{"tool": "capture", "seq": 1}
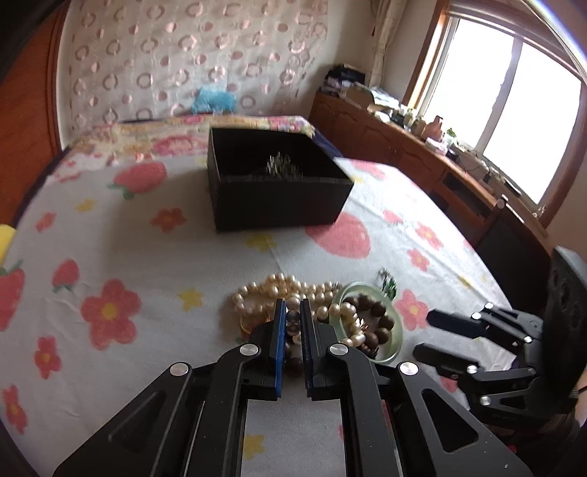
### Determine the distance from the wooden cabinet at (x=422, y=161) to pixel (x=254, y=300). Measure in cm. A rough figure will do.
141 centimetres

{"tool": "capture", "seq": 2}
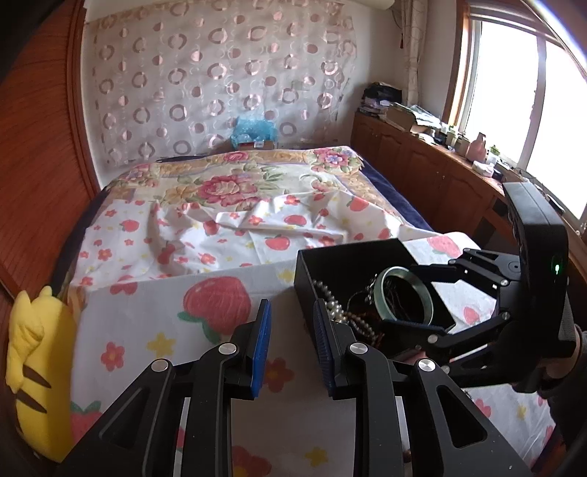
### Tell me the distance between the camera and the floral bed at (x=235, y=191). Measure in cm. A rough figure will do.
94 centimetres

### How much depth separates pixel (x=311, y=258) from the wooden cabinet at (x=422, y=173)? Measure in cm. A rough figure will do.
111 centimetres

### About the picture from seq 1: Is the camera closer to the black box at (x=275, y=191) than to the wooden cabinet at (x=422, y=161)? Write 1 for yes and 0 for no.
1

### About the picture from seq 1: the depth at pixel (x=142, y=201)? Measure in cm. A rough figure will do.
20 centimetres

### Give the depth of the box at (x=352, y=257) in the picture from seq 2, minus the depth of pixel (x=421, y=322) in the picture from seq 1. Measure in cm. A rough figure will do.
6 centimetres

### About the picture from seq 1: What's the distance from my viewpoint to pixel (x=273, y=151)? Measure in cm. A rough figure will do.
27 centimetres

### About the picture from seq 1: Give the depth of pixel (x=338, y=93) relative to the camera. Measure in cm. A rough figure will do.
168 centimetres

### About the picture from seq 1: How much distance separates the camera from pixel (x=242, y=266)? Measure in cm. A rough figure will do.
18 centimetres

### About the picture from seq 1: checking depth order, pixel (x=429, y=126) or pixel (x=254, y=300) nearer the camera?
pixel (x=254, y=300)

